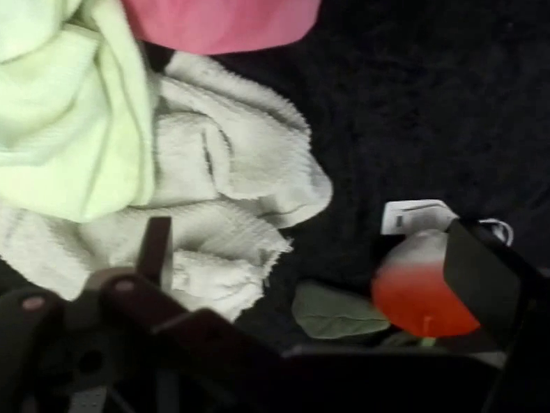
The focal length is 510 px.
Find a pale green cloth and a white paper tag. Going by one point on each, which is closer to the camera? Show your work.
Pale green cloth: pixel (0, 61), depth ≈ 27.2 cm
White paper tag: pixel (412, 216), depth ≈ 39.4 cm
Depths: 27.2 < 39.4
Closer: pale green cloth
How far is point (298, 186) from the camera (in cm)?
35.0
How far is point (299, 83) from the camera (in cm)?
34.4
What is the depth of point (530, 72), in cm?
32.7
